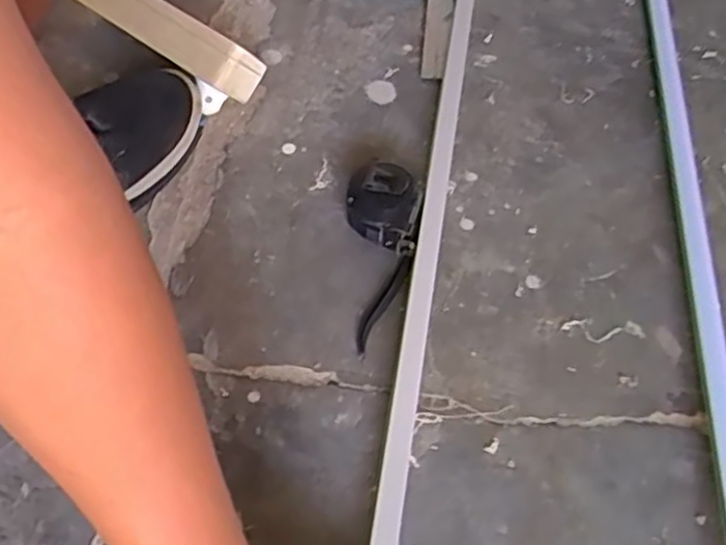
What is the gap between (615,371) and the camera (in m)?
0.521

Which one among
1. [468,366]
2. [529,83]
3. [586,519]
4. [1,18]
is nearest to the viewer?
[1,18]

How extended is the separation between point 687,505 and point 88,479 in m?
0.387

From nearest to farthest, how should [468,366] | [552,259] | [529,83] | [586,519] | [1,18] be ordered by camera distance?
[1,18]
[586,519]
[468,366]
[552,259]
[529,83]

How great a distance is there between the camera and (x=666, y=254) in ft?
1.937

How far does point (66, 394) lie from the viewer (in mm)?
232

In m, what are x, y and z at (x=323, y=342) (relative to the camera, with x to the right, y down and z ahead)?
(-0.029, 0.051, 0.524)

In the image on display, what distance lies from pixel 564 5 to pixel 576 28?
0.125ft

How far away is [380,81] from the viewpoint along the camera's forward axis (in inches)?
26.67

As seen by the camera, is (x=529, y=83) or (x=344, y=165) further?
(x=529, y=83)

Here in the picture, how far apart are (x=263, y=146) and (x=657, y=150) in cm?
34.7

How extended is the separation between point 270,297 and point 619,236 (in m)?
0.286

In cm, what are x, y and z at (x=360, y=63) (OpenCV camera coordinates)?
(-0.2, -20.1, 69.2)

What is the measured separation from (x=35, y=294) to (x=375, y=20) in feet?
1.903

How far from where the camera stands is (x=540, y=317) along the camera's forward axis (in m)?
0.543

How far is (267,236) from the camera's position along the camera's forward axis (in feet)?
1.893

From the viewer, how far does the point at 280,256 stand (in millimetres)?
563

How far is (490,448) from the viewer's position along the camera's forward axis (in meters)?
0.487

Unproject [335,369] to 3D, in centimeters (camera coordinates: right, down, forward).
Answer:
(-2.0, 6.9, 51.2)

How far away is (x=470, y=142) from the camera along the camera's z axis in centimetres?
63.5

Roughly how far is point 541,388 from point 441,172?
204 mm

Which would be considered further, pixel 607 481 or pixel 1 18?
pixel 607 481

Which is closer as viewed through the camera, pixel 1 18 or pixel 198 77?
pixel 1 18
